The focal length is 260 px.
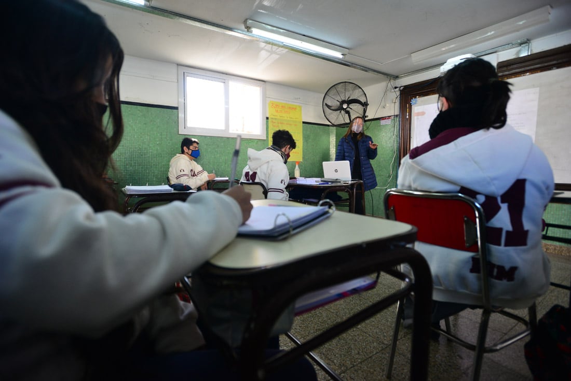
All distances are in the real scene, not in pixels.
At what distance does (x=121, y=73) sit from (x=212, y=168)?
67.5 inches

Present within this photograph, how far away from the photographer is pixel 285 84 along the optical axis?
480 centimetres

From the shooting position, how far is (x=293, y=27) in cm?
291

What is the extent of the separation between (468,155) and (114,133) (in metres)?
1.03

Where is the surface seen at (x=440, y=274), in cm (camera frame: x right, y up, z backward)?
(52, -28, -89)

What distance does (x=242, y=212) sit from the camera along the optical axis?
1.65 feet

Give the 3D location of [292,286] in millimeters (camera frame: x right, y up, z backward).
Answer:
(10, -141, -386)

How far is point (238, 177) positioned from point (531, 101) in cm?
401

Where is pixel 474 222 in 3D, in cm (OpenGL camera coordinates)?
(58, -10, -81)

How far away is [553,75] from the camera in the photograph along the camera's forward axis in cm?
287

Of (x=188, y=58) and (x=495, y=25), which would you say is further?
(x=188, y=58)

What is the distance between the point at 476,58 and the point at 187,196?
2.15m

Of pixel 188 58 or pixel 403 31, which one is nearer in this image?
pixel 403 31

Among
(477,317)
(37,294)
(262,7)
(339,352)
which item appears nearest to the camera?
(37,294)

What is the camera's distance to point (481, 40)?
3010mm

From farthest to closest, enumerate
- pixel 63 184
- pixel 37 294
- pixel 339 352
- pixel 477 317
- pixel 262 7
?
pixel 262 7
pixel 477 317
pixel 339 352
pixel 63 184
pixel 37 294

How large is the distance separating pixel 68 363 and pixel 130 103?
398 cm

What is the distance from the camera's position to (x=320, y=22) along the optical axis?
2777 mm

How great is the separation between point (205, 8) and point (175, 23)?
462 millimetres

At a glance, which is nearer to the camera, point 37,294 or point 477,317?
point 37,294

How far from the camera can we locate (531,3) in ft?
8.04

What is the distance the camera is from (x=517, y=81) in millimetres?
3143

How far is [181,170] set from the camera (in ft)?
11.8
